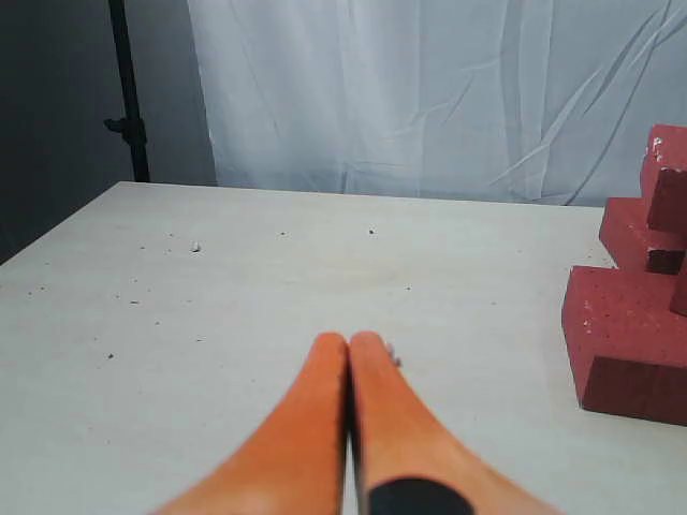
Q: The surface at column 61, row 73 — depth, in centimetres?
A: Its depth is about 76.3 cm.
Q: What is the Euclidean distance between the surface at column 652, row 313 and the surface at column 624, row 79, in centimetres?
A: My estimate is 38.2 cm.
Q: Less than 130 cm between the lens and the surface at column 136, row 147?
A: yes
